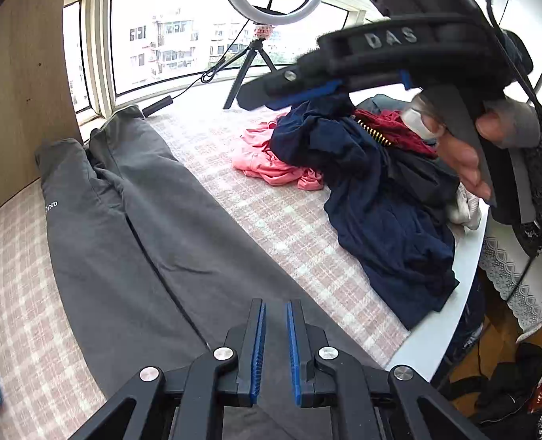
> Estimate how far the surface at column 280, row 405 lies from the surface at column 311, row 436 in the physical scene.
About 0.051 m apart.
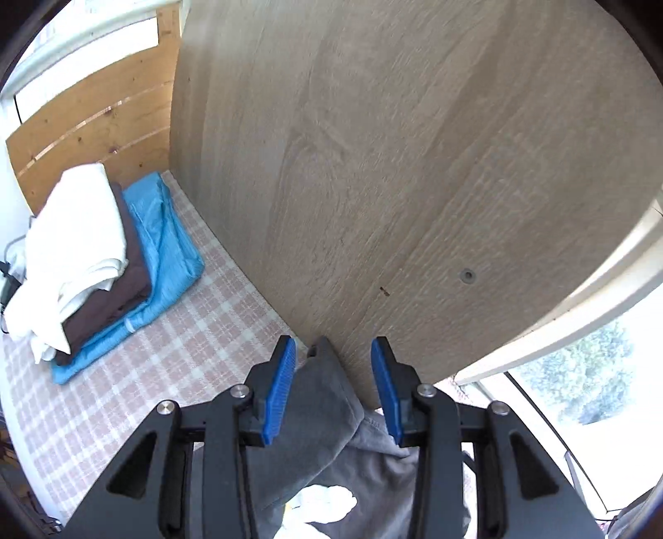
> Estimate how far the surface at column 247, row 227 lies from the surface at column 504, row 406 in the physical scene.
About 0.309 m apart.
